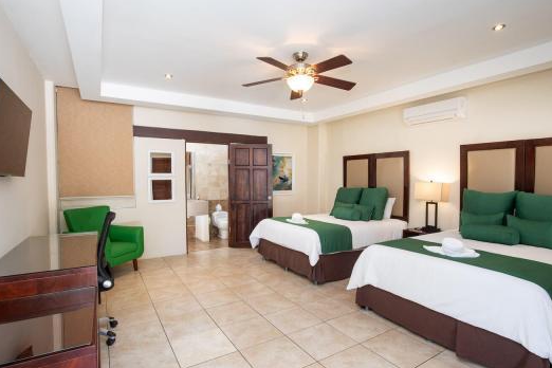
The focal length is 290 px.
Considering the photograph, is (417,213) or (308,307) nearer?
(308,307)

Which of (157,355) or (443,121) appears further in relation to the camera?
(443,121)

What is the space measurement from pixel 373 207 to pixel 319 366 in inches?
122

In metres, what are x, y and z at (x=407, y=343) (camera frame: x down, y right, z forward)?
(1.37, 1.13, 2.49)

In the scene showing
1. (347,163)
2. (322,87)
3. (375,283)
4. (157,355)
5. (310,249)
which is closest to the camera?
(157,355)

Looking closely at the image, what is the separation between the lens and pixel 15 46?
8.77 ft

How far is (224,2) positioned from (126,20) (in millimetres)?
950

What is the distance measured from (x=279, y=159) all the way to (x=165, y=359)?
15.5 ft

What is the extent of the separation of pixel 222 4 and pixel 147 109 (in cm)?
309

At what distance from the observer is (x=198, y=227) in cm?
677

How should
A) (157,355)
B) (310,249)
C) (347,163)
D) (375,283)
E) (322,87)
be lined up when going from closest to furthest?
(157,355) < (375,283) < (310,249) < (322,87) < (347,163)

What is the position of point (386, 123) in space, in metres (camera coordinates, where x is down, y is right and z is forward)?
(-1.09, 1.98, 5.29)

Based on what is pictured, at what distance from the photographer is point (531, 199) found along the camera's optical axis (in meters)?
3.15

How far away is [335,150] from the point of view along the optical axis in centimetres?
635

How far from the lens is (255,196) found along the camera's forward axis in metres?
5.86

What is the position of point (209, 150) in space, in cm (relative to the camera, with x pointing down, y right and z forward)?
(-85, -169, 759)

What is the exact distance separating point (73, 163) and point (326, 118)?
4412mm

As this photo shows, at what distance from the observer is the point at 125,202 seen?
481 centimetres

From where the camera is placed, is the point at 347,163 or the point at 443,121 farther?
the point at 347,163

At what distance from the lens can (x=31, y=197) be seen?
3205 millimetres

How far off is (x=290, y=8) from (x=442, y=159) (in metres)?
3.28

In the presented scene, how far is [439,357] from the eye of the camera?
2.27 metres

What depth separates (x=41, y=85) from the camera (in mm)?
3841
